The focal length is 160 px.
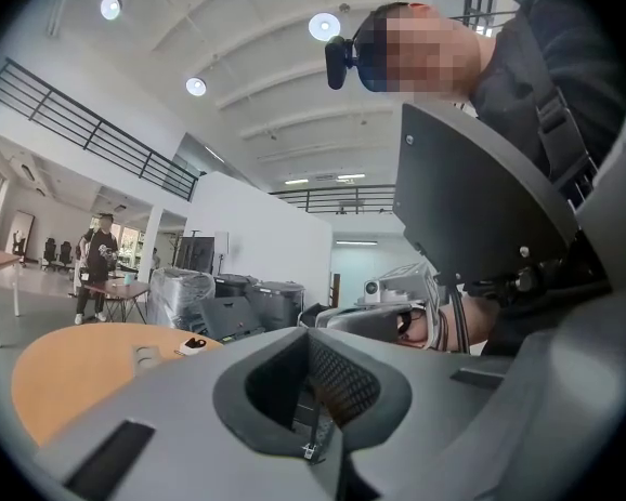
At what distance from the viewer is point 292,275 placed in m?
2.802

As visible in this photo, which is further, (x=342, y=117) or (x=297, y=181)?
(x=297, y=181)

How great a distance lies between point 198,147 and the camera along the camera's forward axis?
5.029m

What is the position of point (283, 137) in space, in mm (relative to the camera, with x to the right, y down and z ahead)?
(-1117, -4316, 5394)

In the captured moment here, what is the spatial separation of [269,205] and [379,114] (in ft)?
15.087

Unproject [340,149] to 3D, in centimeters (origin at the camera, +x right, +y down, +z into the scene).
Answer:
(109.6, -389.5, 564.7)

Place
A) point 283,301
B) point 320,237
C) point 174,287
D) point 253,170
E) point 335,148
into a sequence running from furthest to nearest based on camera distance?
point 253,170, point 335,148, point 320,237, point 283,301, point 174,287

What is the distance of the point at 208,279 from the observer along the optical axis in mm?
1611

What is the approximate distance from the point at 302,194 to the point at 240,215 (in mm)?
2317

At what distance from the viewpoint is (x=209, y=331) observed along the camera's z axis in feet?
3.342

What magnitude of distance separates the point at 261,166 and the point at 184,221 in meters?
4.289

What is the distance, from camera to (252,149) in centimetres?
601.3

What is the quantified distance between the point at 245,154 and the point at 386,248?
6610 millimetres

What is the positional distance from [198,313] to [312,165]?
6.916 m

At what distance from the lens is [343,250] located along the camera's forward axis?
17.571 ft

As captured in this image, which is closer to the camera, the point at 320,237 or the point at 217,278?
the point at 217,278

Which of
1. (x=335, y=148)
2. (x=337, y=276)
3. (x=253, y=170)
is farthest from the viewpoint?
(x=253, y=170)

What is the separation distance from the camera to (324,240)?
2784 mm

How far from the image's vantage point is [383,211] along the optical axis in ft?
13.691

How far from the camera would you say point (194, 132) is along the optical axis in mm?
3753

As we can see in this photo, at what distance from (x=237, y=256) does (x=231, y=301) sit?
6.503ft

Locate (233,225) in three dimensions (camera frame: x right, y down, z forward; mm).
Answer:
(-1770, -548, 3370)

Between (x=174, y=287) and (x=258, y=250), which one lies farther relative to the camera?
(x=258, y=250)
